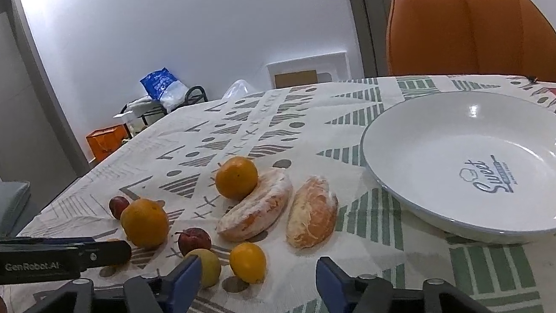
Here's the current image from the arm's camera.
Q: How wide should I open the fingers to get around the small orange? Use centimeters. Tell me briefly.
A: I'd say 2.4cm.
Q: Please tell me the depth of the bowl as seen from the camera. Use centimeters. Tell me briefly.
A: It's 23.1cm away.
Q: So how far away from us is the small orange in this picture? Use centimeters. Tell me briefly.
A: Somewhere near 19.5cm.
